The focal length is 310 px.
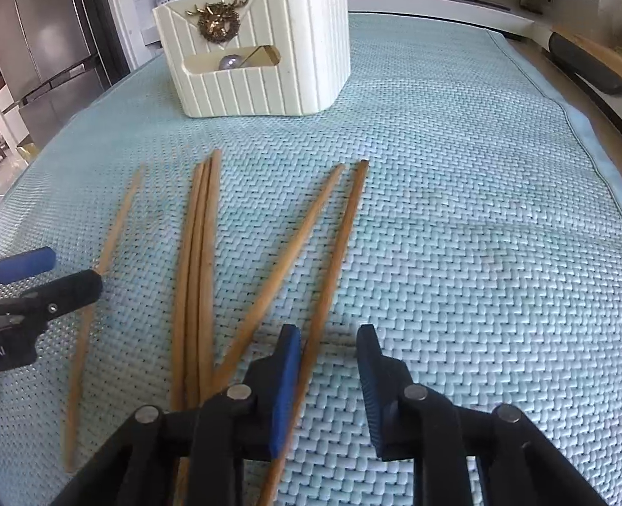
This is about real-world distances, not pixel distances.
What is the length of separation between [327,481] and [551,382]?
10.6cm

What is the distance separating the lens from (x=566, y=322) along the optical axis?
0.370 ft

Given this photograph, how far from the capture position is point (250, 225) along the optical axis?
176 mm

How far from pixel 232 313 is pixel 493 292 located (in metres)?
0.127

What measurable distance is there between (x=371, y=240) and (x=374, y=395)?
9.2cm

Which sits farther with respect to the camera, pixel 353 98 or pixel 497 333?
pixel 353 98

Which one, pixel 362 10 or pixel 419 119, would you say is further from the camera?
pixel 362 10

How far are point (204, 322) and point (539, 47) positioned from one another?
0.758 meters

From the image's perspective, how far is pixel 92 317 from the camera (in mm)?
146

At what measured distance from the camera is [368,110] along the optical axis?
0.785 ft

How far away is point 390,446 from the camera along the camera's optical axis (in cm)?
6.4

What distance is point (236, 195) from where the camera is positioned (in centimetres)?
19.4

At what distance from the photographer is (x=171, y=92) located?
0.343m

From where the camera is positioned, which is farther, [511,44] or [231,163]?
[511,44]

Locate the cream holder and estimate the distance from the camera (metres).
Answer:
(257, 49), 0.205 metres

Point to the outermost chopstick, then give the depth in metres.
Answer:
(336, 256), 0.151 metres

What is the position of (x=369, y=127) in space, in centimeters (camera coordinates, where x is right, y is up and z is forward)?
(4.4, 9.6, 21.9)

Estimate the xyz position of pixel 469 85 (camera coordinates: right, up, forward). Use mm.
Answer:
(161, 174, 254)

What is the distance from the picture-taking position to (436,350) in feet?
0.390
